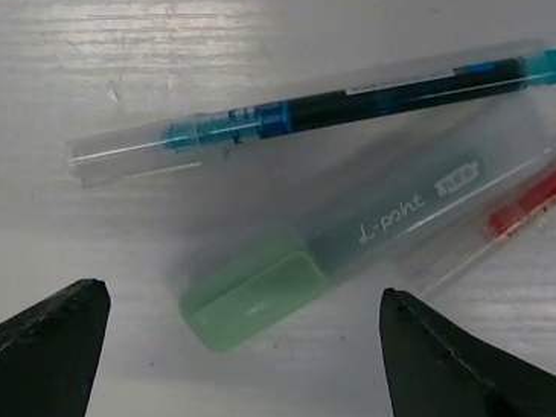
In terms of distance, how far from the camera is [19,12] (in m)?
0.170

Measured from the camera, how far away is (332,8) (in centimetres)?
16.8

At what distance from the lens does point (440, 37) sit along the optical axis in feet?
0.554

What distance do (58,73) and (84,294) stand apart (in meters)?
0.073

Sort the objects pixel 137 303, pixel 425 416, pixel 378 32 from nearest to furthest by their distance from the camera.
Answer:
1. pixel 425 416
2. pixel 378 32
3. pixel 137 303

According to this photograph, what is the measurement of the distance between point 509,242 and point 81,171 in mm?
133

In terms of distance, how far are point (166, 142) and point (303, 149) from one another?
4.0 cm

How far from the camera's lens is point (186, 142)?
0.174 meters

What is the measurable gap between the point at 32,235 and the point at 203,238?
0.179ft

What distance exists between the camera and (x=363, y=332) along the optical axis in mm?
194

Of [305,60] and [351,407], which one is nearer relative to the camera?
[305,60]

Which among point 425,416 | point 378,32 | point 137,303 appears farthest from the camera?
point 137,303

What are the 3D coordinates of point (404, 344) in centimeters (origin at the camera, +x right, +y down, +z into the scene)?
(2.6, 2.8, 12.4)

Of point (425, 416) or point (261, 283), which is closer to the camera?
point (425, 416)

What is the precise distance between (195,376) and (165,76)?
0.324ft

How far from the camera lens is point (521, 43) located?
16.9 centimetres

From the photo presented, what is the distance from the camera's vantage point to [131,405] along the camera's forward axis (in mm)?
204

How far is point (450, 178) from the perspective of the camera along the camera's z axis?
0.174 metres

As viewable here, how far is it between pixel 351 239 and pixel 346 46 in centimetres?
5.5

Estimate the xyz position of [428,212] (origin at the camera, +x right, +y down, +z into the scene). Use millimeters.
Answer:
(44, 1, 176)

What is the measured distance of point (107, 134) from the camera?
179 mm

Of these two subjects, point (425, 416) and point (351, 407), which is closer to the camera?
point (425, 416)

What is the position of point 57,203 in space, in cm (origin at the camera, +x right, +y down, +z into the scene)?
(-6.9, -0.2, 18.5)
